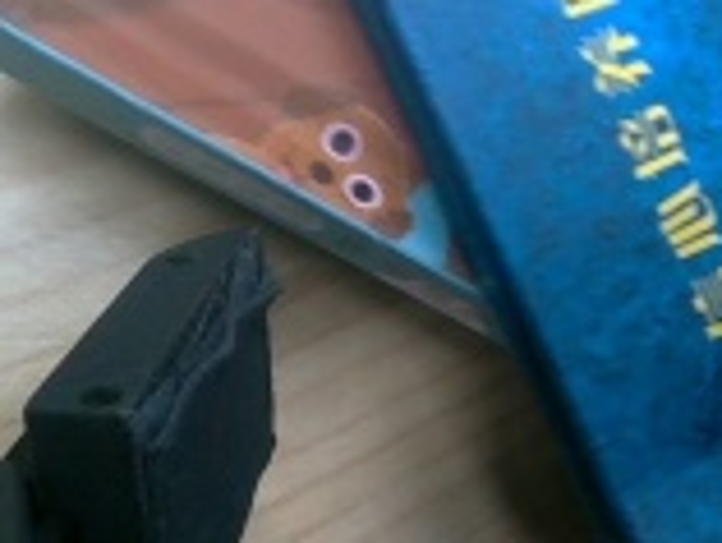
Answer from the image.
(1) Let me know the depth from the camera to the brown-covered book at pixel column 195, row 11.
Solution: 9.8 centimetres.
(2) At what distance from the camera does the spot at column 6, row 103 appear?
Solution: 11.1 centimetres.
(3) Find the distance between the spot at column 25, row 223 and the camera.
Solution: 10.9 centimetres.
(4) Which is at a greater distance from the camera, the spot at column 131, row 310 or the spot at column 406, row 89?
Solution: The spot at column 406, row 89.
